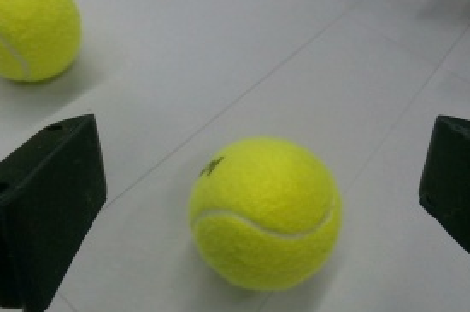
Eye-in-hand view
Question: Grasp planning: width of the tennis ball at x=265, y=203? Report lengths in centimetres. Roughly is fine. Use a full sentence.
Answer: The tennis ball at x=265, y=203 measures 6 centimeters across.

